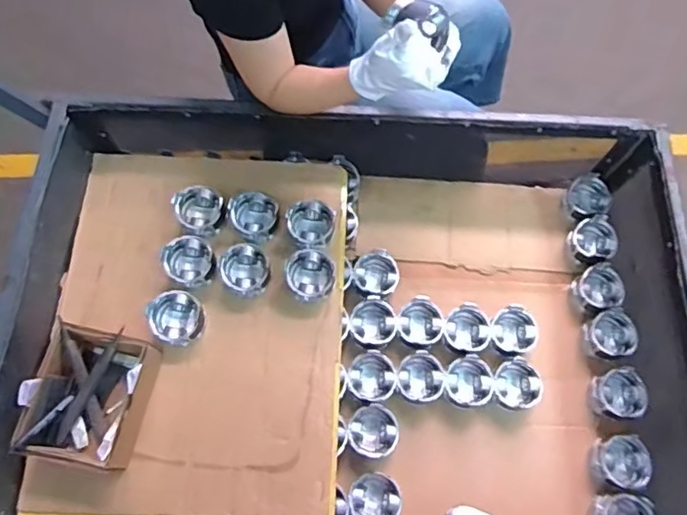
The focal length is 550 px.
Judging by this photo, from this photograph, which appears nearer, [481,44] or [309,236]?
[309,236]

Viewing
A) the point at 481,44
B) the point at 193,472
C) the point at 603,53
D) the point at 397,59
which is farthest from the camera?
the point at 603,53

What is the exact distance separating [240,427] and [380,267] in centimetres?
39.3

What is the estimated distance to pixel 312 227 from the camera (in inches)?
40.23

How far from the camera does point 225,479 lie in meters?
0.887

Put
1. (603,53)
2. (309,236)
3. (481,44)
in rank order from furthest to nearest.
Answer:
1. (603,53)
2. (481,44)
3. (309,236)

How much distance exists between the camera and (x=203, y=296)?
978mm

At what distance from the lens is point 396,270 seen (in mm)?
1064

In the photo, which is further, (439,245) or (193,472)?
(439,245)

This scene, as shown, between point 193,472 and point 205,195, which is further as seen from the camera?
point 205,195

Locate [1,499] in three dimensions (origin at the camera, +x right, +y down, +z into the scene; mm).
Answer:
(-514, 364, 822)

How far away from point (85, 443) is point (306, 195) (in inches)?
22.58

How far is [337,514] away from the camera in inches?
35.13

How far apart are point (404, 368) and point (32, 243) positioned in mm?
668

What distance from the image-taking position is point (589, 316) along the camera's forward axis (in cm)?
108.9

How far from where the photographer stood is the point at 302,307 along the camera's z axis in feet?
3.251

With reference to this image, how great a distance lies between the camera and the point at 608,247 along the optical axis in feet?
3.652

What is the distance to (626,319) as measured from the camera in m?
1.060

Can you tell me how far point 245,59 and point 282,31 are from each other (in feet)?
0.258

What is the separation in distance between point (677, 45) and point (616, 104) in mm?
314

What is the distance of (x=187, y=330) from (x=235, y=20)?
0.506 m

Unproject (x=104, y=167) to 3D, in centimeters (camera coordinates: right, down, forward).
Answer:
(-46.6, -17.5, 106.6)

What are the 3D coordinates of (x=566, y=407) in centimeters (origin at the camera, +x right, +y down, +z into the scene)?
(42.3, 28.5, 104.8)
